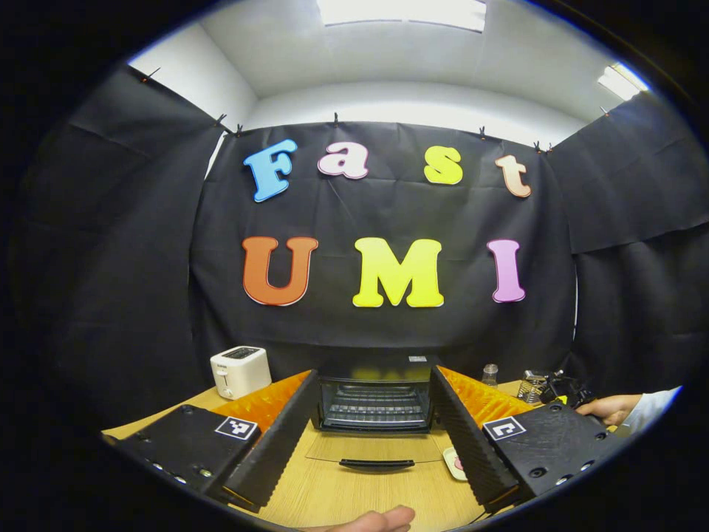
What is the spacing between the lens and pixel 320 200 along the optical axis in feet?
3.076

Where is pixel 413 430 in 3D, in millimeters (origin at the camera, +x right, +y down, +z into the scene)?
(127, 438, 413)

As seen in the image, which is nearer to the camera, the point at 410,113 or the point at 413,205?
the point at 413,205

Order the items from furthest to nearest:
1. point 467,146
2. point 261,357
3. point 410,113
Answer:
point 410,113
point 467,146
point 261,357

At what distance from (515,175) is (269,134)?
1.246 metres

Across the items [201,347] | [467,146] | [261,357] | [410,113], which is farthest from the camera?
[410,113]

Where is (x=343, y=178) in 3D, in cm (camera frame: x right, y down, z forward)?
(-5.5, -42.3, 94.6)

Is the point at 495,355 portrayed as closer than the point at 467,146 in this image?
Yes

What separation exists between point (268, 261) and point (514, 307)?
3.269 ft

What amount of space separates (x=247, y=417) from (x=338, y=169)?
3.411ft

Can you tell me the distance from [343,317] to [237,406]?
0.781 m

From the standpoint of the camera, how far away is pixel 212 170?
34.88 inches

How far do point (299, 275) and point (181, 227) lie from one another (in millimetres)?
559

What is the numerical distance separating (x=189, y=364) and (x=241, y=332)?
306 millimetres

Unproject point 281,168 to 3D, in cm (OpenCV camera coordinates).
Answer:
(-34.0, -49.8, 95.7)

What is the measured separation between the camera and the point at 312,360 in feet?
2.680

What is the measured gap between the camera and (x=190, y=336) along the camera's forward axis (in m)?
0.764

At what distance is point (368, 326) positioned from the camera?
841 millimetres

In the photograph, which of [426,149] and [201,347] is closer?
[201,347]

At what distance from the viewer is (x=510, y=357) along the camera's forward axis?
2.374 ft

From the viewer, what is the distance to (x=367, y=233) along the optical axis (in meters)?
0.913

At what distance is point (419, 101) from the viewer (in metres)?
1.163

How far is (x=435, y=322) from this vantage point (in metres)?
0.814
